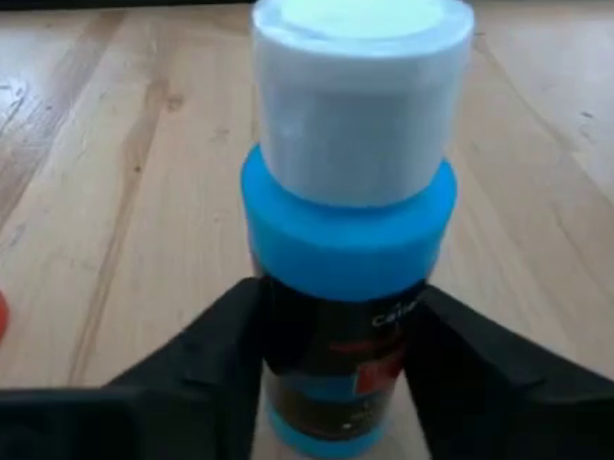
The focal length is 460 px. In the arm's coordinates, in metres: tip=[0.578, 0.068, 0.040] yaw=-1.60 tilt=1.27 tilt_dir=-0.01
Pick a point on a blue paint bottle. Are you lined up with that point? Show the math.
Blue paint bottle: pixel (351, 171)
Where the gripper would land if lowered vertically: (327, 370)
Offset right in the image ≈ 0.001 m
Offset up in the image ≈ -0.024 m (measured in the arm's xy plane; from this camera angle, the point appears above the landing spot)
Image right, in the arm's axes = (cos(yaw), sin(yaw)) = (cos(-1.60), sin(-1.60)) = (-0.029, -1.000)
Image up, in the arm's axes = (-sin(yaw), cos(yaw)) = (1.000, -0.029)
Move = offset right * image right + offset up * image up = 0.001 * (-0.029, -1.000) + (-0.024) * (1.000, -0.029) = (-0.024, 0.000) m
Goal = tip + move = (0.578, 0.068) + (-0.024, 0.000) = (0.554, 0.068) m
Distance to move = sqrt((-0.024)^2 + 0.000^2) = 0.024 m
Lined up (within 0.02 m)? 0.024 >= 0.02, so no
